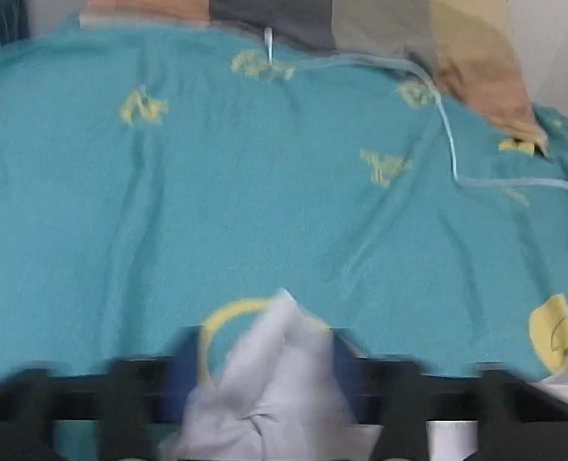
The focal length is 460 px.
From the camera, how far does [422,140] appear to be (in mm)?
389

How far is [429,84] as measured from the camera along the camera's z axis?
1.799ft

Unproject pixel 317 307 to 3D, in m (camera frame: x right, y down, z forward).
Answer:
(0.015, 0.034, 0.200)

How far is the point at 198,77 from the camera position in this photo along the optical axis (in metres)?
0.365

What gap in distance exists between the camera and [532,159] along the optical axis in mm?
507

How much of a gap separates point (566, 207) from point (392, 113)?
218 millimetres

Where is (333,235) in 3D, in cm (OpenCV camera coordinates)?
(2.7, 0.3, 24.6)

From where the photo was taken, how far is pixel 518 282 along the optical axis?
0.267 meters

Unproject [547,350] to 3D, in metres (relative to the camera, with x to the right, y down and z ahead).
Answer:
(0.150, 0.068, 0.221)

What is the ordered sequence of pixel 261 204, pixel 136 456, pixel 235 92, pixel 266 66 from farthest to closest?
pixel 266 66 > pixel 235 92 > pixel 261 204 > pixel 136 456

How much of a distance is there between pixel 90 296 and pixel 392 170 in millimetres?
233

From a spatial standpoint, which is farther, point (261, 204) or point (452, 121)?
point (452, 121)

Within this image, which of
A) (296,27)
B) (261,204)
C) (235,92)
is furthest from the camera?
(296,27)

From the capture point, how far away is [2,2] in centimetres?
59.3

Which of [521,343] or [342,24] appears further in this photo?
[342,24]

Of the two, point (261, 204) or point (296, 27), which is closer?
point (261, 204)

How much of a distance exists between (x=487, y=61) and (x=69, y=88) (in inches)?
23.84

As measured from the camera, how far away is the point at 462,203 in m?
0.326

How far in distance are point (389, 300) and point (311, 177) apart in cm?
10.3

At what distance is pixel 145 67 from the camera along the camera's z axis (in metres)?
0.348

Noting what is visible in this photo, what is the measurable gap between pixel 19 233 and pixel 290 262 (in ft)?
0.422

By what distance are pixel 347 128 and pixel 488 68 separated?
0.407 meters

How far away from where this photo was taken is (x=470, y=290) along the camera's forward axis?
24.4cm
